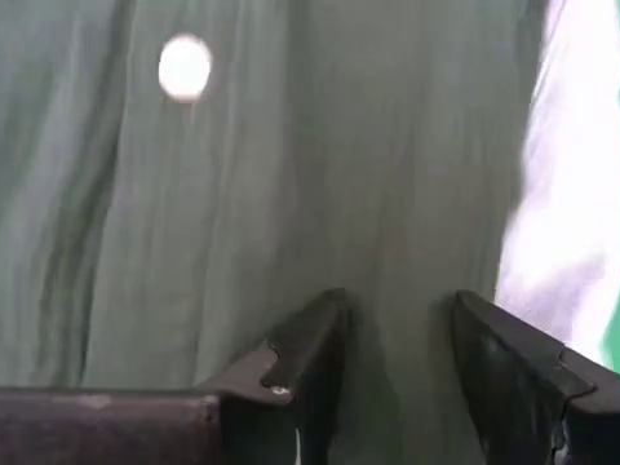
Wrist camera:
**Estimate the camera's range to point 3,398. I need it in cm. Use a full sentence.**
Measured from the camera, point 3,398 is 3.8 cm away.

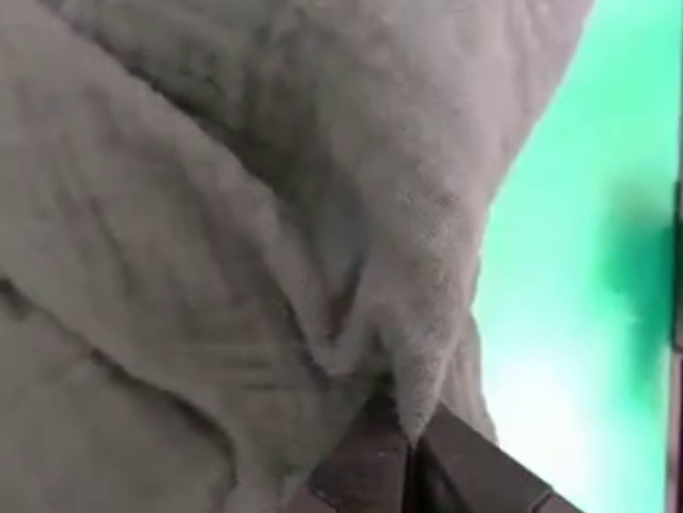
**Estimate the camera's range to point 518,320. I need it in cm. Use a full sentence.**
Measured from the camera, point 518,320 is 23.3 cm away.

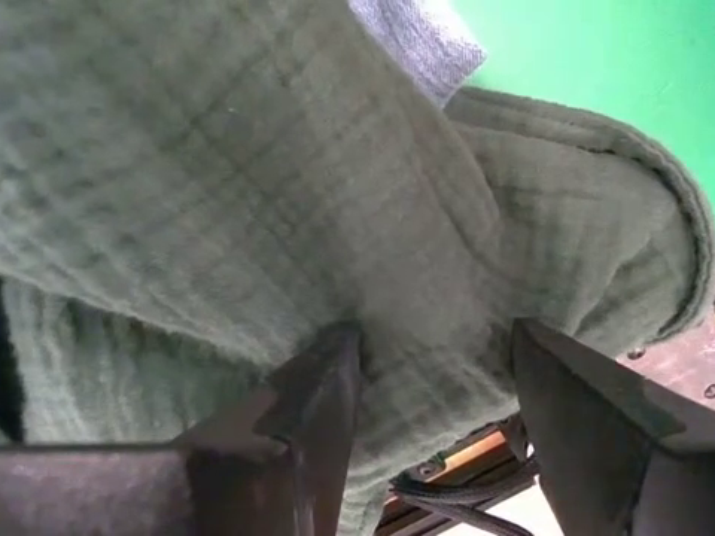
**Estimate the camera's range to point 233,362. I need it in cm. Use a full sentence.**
Measured from the camera, point 233,362 is 12.1 cm away.

